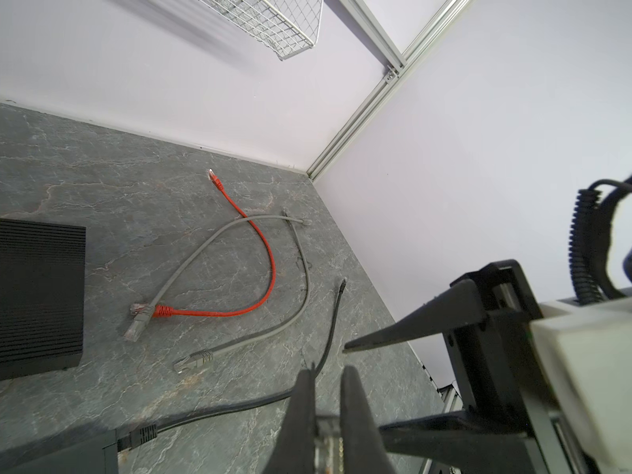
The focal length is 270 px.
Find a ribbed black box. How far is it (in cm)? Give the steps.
Location: (28, 330)
Endpoints: (23, 375), (38, 222)
Size in pixels = √((38 − 23)² + (375 − 222)²) = 154 px
Physical size ≈ 13.9 cm
Distance = focal length × physical size ÷ size in pixels = 270 × 13.9 ÷ 154 = 24.4 cm
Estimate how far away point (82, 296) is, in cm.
26.9
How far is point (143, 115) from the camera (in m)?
0.487
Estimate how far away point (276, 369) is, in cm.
39.7
